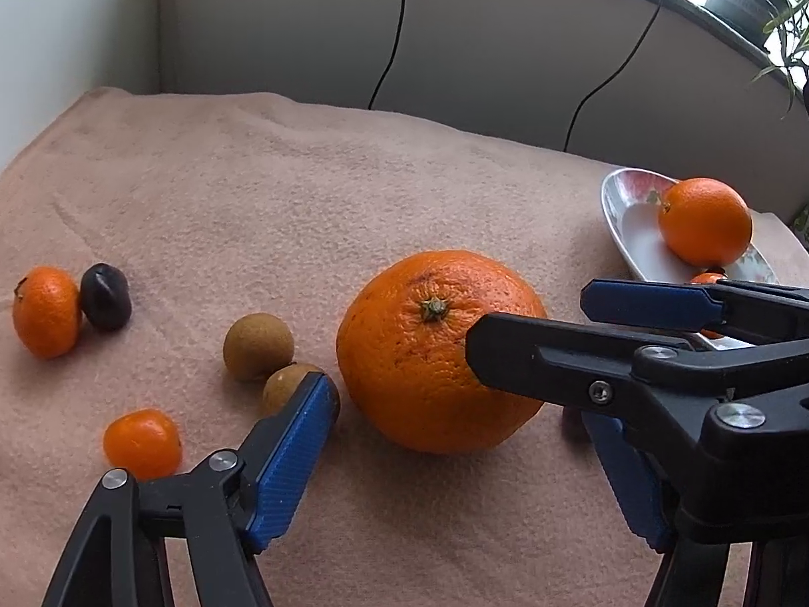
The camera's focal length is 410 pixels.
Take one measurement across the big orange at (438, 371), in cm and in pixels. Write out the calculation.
Real size ≈ 6.4 cm
Endpoints: (434, 452), (444, 251)
Size in the image = √((444 - 434)² + (452 - 251)²) = 201 px
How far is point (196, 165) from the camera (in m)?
0.20
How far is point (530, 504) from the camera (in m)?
0.13
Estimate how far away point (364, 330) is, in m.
0.12
